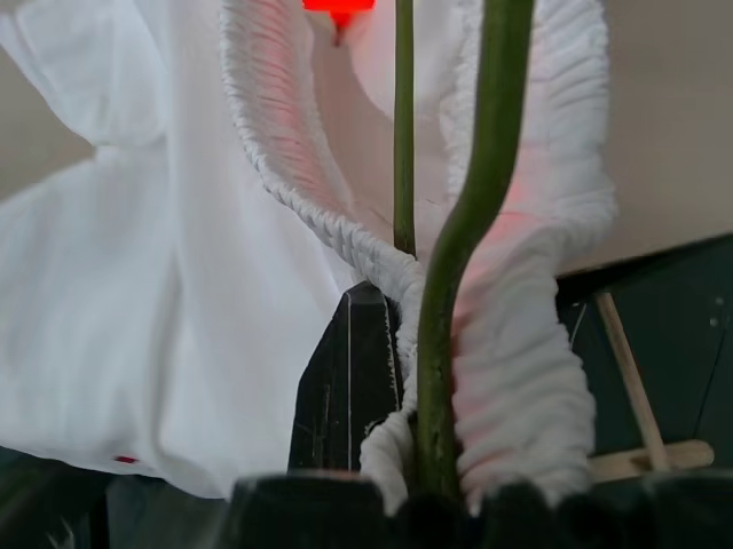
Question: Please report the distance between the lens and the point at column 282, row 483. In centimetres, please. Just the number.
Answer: 4.2

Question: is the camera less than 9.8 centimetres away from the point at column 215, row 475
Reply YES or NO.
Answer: NO

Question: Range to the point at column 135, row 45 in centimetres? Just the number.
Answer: 20.2

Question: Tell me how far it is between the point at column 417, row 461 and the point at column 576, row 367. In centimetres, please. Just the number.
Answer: 3.3

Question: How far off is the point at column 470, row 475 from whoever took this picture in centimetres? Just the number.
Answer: 6.7

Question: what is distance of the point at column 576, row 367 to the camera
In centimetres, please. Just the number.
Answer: 7.7

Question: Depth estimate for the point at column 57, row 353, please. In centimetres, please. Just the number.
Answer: 18.8

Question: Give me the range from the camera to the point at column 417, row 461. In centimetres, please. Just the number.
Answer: 6.8

